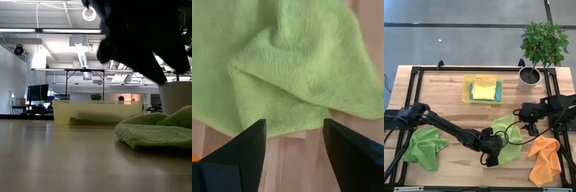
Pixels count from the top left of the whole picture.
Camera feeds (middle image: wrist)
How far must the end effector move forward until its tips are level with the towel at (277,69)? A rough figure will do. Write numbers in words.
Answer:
Eleven centimetres.
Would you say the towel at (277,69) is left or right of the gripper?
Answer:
Left.
